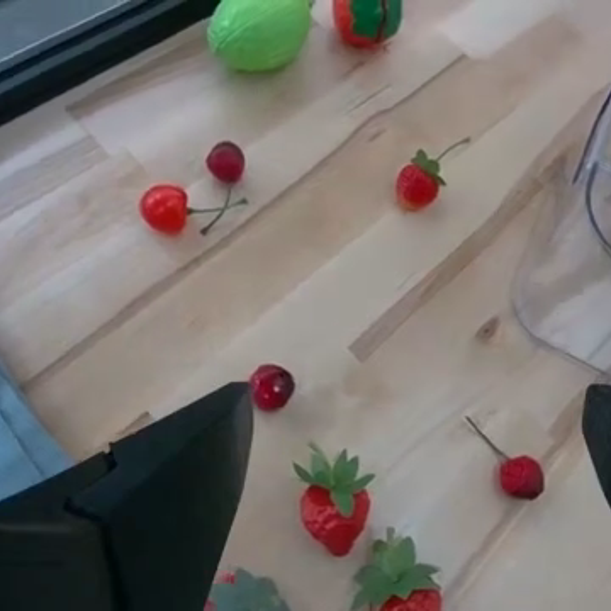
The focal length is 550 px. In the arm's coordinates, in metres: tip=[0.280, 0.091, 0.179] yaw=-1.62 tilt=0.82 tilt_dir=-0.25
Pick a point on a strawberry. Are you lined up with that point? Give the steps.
Strawberry: pixel (335, 503)
Spot straight below the gripper: (325, 497)
Error right in the image ≈ 0.004 m
Error up in the image ≈ -0.002 m
Image right, in the arm's axes = (cos(yaw), sin(yaw)) = (cos(-1.62), sin(-1.62)) = (-0.049, -0.999)
Image up, in the arm's axes = (-sin(yaw), cos(yaw)) = (0.999, -0.049)
Move = error right × image right + error up × image up = 0.004 × (-0.049, -0.999) + (-0.002) × (0.999, -0.049) = (-0.002, -0.004) m
New position = tip + move = (0.280, 0.091) + (-0.002, -0.004) = (0.278, 0.087) m
Distance to move = √((-0.002)² + (-0.004)²) = 0.004 m
Lined up (within 0.02 m)? 0.004 < 0.02, so yes
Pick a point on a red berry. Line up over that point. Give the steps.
Red berry: pixel (270, 381)
Spot straight below the gripper: (325, 497)
Error right in the image ≈ -0.028 m
Error up in the image ≈ 0.055 m
Image right, in the arm's axes = (cos(yaw), sin(yaw)) = (cos(-1.62), sin(-1.62)) = (-0.049, -0.999)
Image up, in the arm's axes = (-sin(yaw), cos(yaw)) = (0.999, -0.049)
Move = error right × image right + error up × image up = -0.028 × (-0.049, -0.999) + 0.055 × (0.999, -0.049) = (0.056, 0.025) m
New position = tip + move = (0.280, 0.091) + (0.056, 0.025) = (0.336, 0.116) m
Distance to move = √(0.056² + 0.025²) = 0.061 m
Lined up to begin with (within 0.02 m)? 0.061 ≥ 0.02, so no
